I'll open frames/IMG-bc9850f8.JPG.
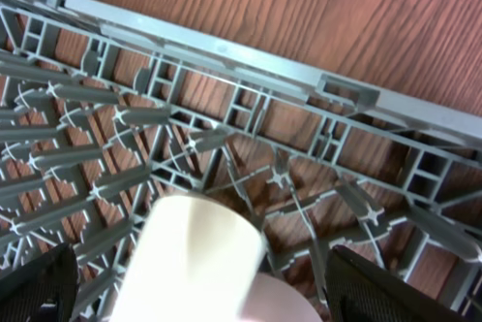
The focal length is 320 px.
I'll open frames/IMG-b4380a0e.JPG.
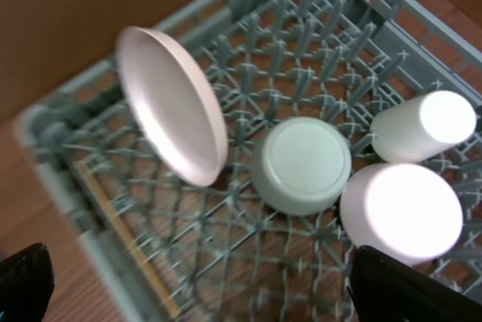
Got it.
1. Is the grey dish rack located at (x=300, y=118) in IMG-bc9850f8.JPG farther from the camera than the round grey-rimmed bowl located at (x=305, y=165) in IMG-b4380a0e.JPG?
no
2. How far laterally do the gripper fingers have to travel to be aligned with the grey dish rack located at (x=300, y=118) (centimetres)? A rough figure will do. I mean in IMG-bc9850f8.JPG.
right by 8cm
